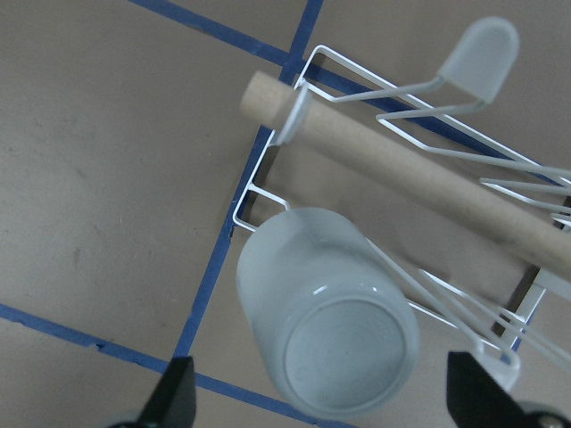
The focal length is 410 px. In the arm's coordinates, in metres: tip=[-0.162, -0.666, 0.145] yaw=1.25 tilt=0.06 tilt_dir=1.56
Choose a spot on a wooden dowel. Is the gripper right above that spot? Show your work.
Wooden dowel: at (401, 169)
Where the gripper would land: (318, 366)
Error right in the picture: about 0.019 m
Error up in the picture: about 0.075 m
Picture right, in the arm's axes = (cos(yaw), sin(yaw)) = (cos(1.25), sin(1.25)) = (0.315, 0.949)
Picture up, in the arm's axes = (-sin(yaw), cos(yaw)) = (-0.949, 0.315)
Move = error right * picture right + error up * picture up = 0.019 * (0.315, 0.949) + 0.075 * (-0.949, 0.315) = (-0.065, 0.042) m
Target = tip + move = (-0.162, -0.666) + (-0.065, 0.042) = (-0.227, -0.624) m
Distance to move = sqrt((-0.065)^2 + 0.042^2) = 0.077 m
Lined up (within 0.02 m)? 0.077 >= 0.02, so no
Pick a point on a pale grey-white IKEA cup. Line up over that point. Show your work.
Pale grey-white IKEA cup: at (326, 340)
Where the gripper would land: (318, 366)
Error right in the picture: about 0.001 m
Error up in the picture: about 0.017 m
Picture right, in the arm's axes = (cos(yaw), sin(yaw)) = (cos(1.25), sin(1.25)) = (0.315, 0.949)
Picture up, in the arm's axes = (-sin(yaw), cos(yaw)) = (-0.949, 0.315)
Move = error right * picture right + error up * picture up = 0.001 * (0.315, 0.949) + 0.017 * (-0.949, 0.315) = (-0.016, 0.006) m
Target = tip + move = (-0.162, -0.666) + (-0.016, 0.006) = (-0.178, -0.660) m
Distance to move = sqrt((-0.016)^2 + 0.006^2) = 0.017 m
Lined up already (within 0.02 m)? 0.017 < 0.02, so yes
